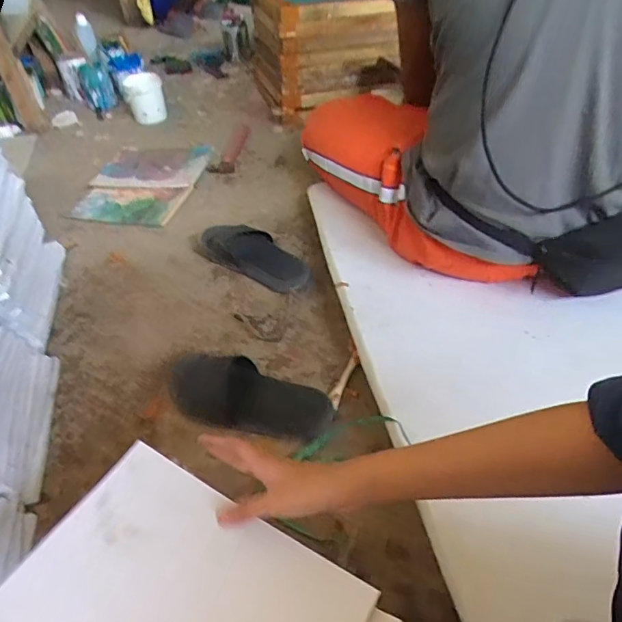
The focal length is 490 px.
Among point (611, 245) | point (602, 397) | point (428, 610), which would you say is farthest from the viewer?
point (611, 245)

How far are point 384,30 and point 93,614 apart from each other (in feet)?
4.888

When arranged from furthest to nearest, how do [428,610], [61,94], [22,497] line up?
1. [61,94]
2. [22,497]
3. [428,610]

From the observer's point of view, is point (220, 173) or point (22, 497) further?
point (220, 173)

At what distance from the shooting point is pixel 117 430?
76.5 cm

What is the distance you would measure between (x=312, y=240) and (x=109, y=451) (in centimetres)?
57.2

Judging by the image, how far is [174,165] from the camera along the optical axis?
4.462 feet

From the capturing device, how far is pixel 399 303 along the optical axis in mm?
826

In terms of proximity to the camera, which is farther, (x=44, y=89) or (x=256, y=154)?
(x=44, y=89)

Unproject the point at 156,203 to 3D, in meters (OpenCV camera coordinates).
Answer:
(-0.386, -0.268, 1.228)

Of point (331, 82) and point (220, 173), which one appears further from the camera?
point (331, 82)

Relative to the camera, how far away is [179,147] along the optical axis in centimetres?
149.4

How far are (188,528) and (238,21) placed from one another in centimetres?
197.6

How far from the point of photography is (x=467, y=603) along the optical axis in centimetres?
53.4

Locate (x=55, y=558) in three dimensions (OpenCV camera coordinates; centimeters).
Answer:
(-21.8, 21.0, 41.9)

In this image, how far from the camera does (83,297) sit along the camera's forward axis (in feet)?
3.300

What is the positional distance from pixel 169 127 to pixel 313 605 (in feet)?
4.834

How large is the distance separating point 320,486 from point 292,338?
49.5cm

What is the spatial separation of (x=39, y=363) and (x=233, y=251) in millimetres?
405

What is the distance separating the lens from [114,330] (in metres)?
0.946

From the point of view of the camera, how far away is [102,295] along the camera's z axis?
101.6 centimetres

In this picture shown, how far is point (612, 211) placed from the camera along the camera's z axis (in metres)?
0.726

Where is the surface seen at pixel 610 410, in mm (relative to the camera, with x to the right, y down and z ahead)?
(199, 66, 327)
